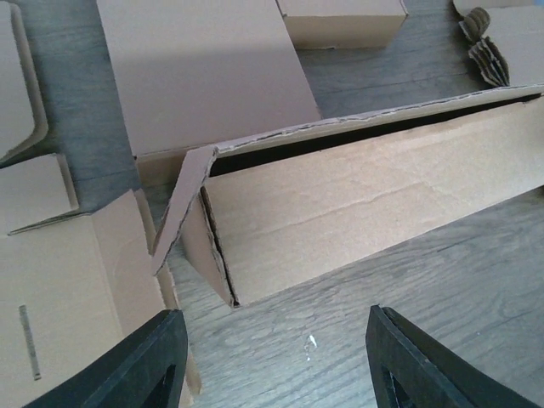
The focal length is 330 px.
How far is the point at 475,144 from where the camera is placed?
198 mm

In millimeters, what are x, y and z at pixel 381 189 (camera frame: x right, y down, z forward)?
(55, -9, 172)

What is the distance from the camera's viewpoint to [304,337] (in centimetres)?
32.5

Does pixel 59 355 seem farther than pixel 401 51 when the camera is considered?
No

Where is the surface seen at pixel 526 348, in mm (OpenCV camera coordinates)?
(297, 168, 389)

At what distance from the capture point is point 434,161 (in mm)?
186

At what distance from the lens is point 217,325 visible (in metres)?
0.307

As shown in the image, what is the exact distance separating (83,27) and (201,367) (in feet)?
1.228

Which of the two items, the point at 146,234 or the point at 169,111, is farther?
the point at 169,111

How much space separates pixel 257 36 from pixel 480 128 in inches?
9.51

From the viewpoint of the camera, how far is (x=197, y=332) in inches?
11.85

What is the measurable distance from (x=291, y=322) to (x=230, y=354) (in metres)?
0.065

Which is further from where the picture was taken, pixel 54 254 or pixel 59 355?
pixel 54 254

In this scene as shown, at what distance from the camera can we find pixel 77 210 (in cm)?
30.3

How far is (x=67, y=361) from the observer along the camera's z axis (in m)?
0.264

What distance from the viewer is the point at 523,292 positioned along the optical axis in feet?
1.355

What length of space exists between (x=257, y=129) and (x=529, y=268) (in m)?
0.397

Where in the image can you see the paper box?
[356,204]
